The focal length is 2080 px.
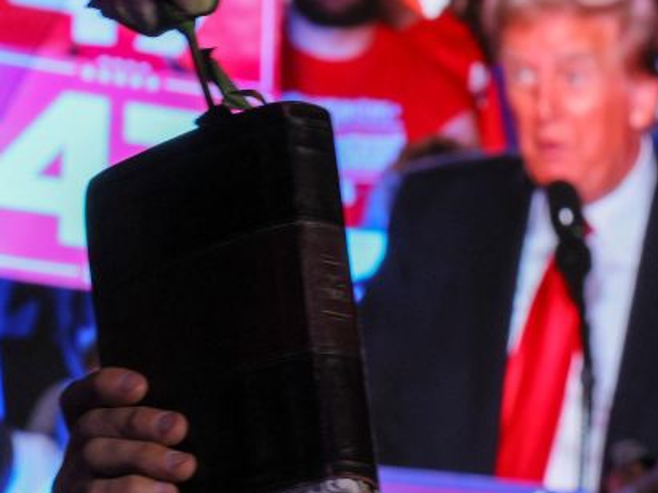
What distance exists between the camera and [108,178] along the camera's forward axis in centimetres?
127

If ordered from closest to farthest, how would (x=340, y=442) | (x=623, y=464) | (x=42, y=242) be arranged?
(x=340, y=442)
(x=623, y=464)
(x=42, y=242)

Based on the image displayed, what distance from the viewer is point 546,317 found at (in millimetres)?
6392

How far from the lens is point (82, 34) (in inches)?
249

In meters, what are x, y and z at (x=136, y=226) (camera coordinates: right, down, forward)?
(-0.11, -0.01, 1.24)

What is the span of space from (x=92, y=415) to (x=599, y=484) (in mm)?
5089

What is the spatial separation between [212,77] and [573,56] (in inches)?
219

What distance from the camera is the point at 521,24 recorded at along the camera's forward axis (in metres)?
6.66

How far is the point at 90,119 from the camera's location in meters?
6.26

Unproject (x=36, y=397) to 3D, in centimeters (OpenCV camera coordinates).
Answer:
(-83, 43, 593)

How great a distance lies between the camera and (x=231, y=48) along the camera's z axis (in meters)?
6.38

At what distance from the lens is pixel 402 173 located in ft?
21.0

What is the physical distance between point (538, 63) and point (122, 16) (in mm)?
5473

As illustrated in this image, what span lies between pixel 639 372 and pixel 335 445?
5.32m

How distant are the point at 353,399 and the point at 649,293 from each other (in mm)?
5385

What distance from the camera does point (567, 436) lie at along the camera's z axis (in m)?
6.29

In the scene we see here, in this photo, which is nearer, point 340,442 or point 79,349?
point 340,442

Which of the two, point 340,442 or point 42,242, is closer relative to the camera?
point 340,442

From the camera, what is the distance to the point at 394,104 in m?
6.47

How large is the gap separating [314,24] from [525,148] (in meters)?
0.78

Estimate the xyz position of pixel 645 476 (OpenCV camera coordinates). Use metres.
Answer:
(0.75, 0.54, 4.90)

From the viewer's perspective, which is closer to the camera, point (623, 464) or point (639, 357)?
point (623, 464)

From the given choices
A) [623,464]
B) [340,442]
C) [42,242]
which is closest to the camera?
[340,442]
